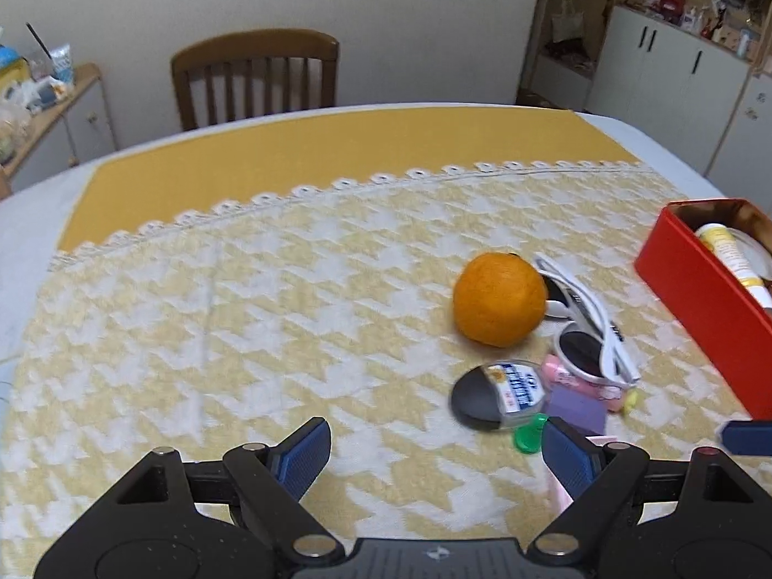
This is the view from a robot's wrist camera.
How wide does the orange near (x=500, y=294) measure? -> 5.0 cm
